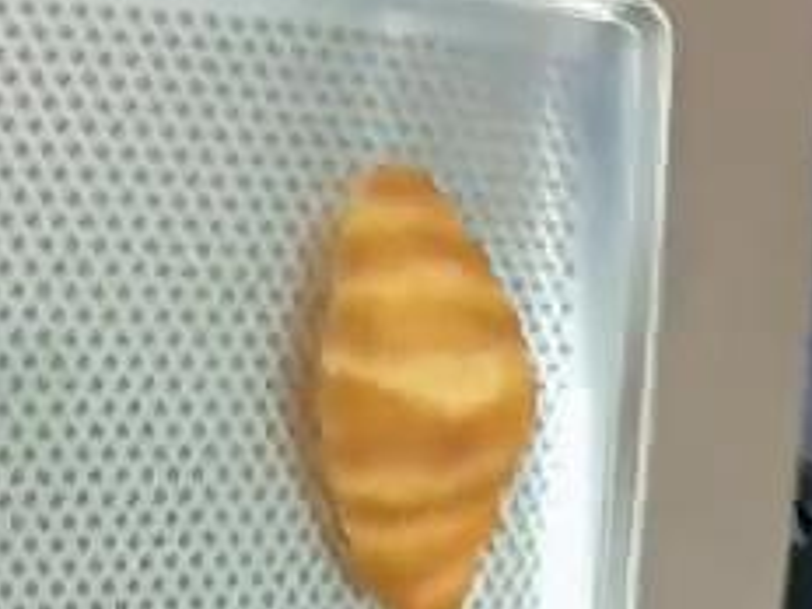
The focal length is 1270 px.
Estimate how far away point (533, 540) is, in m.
0.447
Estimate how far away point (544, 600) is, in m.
0.453
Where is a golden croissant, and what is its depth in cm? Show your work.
Position in the image: (421, 341)
Opposite edges: (316, 397), (533, 397)
Apparent span = 533 − 316 = 217 px
Actual span ≈ 6.6 cm
Distance from the camera = focal length × actual span / apparent span = 1270 × 6.6 / 217 = 38.6 cm
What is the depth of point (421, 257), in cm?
37.2
